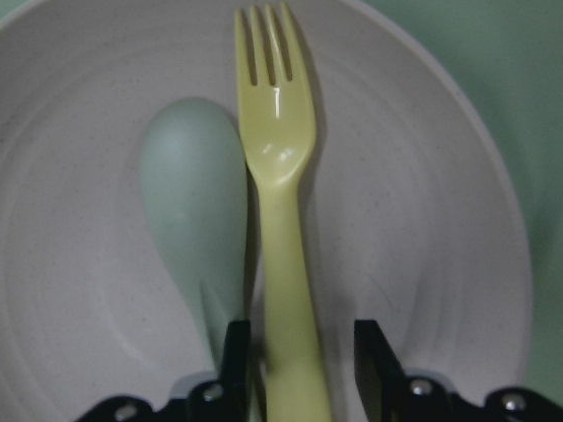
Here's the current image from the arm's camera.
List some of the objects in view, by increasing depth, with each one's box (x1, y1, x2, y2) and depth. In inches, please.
1. green spoon: [140, 98, 248, 369], 5.9 in
2. yellow fork: [235, 3, 332, 422], 5.9 in

